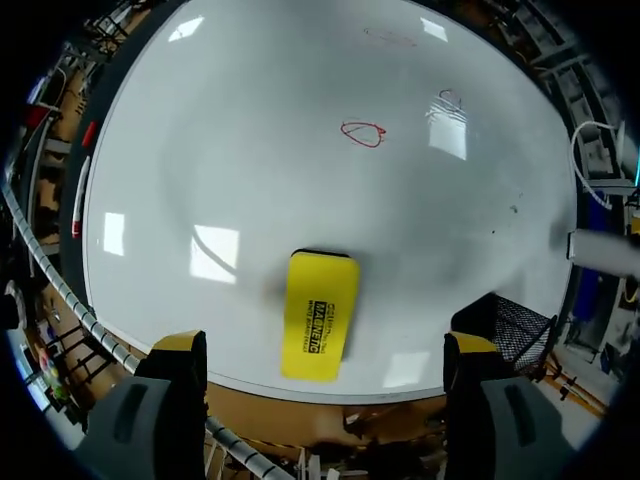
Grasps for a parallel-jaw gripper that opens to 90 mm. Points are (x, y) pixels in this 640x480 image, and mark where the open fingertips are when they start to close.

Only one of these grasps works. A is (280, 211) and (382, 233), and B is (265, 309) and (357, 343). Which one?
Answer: B

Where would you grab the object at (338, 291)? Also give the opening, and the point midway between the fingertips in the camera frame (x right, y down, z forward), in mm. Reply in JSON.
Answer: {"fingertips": [[272, 310], [357, 320]], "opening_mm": 71, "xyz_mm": [-8, 60, 167]}

